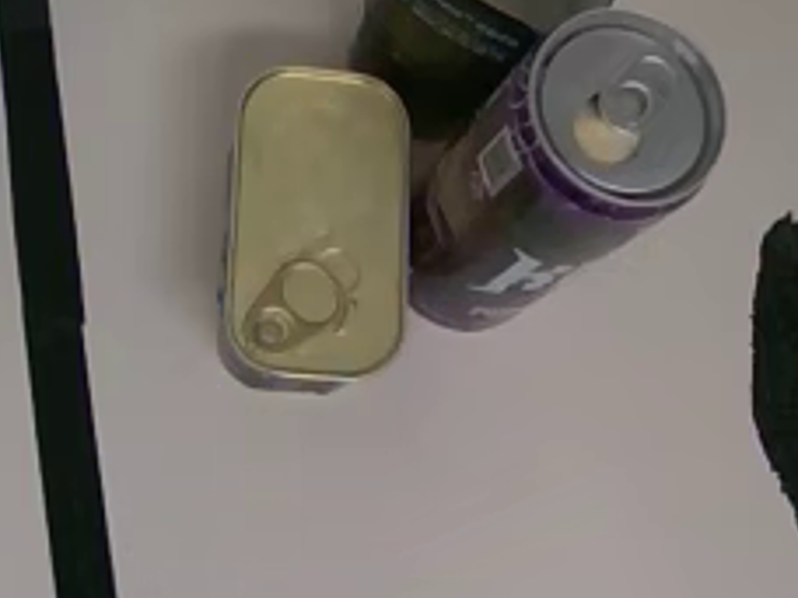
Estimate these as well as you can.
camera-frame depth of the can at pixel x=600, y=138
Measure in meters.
Around 0.352 meters

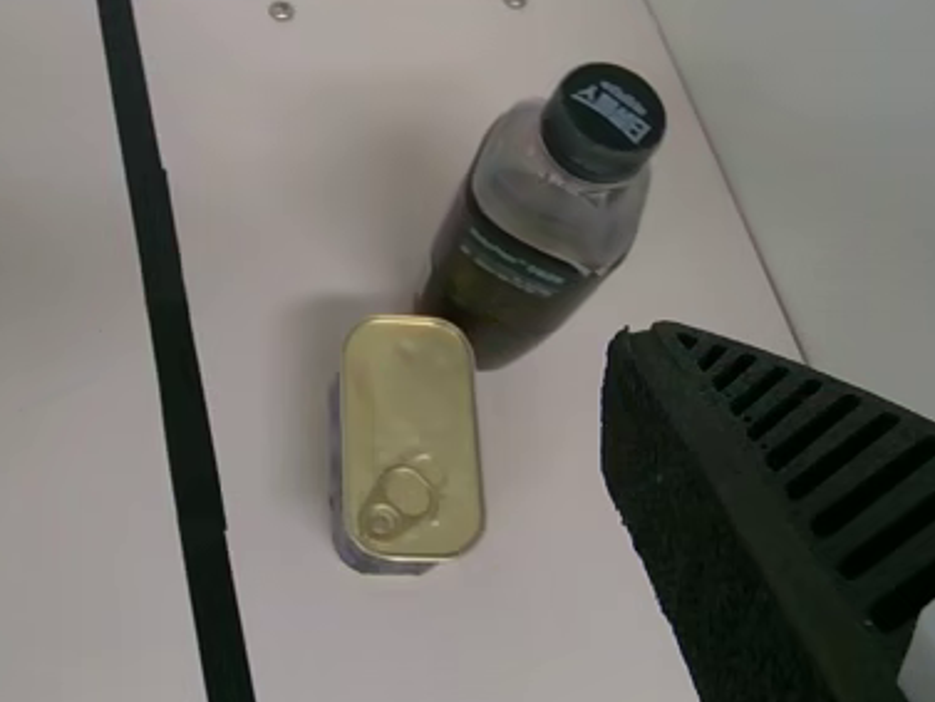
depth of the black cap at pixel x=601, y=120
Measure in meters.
Around 0.324 meters

